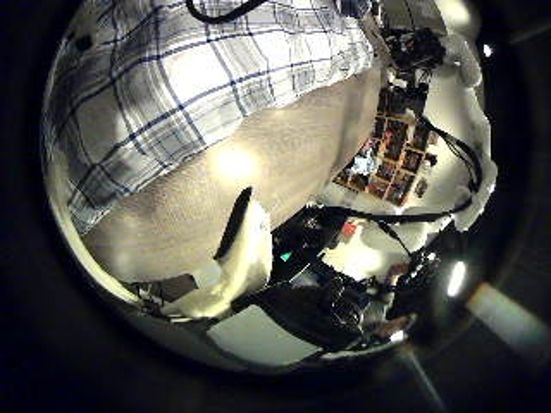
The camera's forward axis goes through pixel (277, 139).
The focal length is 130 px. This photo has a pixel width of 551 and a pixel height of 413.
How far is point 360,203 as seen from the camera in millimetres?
354

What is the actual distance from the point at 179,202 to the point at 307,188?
231 mm

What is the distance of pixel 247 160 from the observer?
0.140 metres

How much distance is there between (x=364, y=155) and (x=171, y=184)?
1.884m

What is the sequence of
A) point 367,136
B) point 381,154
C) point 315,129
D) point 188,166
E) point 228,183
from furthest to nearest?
point 381,154, point 367,136, point 315,129, point 228,183, point 188,166

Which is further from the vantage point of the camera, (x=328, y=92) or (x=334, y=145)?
(x=334, y=145)

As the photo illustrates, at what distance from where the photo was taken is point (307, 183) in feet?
0.831

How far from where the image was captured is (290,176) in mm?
205

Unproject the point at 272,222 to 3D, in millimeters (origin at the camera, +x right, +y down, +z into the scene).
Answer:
(-9, 151, 211)

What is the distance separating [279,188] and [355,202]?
334 millimetres

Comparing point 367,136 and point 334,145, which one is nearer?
point 334,145

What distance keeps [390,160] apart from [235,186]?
8.185 feet

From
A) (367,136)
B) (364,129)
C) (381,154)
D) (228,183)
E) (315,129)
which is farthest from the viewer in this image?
(381,154)

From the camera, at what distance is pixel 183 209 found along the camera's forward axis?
0.329 ft

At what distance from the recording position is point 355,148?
47.5 centimetres

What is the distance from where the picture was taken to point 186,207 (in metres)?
0.103

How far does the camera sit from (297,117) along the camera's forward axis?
7.05 inches

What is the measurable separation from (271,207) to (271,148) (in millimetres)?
103

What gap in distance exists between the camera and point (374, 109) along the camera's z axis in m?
0.628

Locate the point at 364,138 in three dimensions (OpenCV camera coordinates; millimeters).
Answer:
(420, -4, 561)

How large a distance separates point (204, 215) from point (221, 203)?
2.4 centimetres

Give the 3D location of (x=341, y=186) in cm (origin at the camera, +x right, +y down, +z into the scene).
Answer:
(24.1, 17.9, 44.3)

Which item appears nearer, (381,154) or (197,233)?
(197,233)
